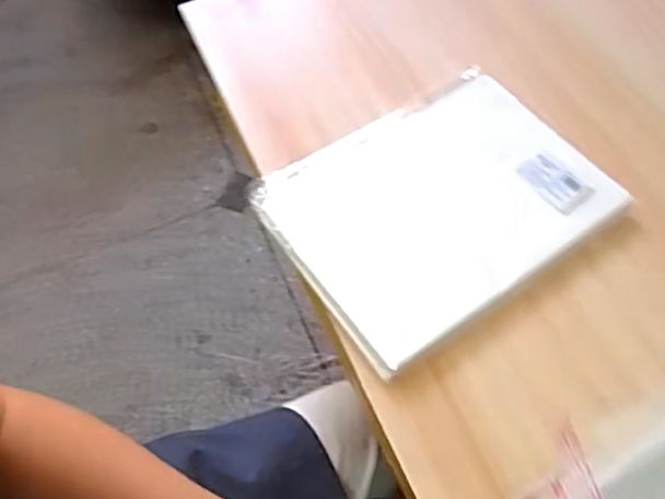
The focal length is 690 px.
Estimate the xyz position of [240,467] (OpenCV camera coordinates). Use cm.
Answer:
(-7.7, 18.1, 57.2)

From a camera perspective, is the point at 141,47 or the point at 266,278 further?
the point at 141,47

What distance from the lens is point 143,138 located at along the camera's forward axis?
5.634 feet

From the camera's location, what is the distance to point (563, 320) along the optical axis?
55.0 cm

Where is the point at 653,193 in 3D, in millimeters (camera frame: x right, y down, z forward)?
(277, -49, 595)

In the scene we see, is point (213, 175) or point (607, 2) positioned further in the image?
point (213, 175)

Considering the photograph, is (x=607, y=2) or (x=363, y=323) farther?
(x=607, y=2)

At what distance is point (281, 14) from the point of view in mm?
749

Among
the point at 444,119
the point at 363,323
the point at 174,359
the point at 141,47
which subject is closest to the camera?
the point at 363,323

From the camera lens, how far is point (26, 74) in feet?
5.98

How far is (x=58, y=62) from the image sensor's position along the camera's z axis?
6.021ft

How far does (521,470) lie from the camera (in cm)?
50.2

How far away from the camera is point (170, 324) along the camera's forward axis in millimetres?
1469

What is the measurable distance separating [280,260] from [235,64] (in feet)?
2.71

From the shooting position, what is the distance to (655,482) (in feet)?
1.64

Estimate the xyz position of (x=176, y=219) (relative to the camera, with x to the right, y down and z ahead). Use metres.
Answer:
(-0.355, -0.068, 1.572)

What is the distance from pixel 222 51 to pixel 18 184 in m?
1.14

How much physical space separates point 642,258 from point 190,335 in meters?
1.05

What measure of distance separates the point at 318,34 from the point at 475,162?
235mm

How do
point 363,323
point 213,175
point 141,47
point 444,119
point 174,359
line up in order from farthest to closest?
1. point 141,47
2. point 213,175
3. point 174,359
4. point 444,119
5. point 363,323

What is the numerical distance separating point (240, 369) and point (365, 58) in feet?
2.80

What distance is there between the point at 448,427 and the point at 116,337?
3.565 feet

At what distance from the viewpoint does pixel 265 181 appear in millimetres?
621
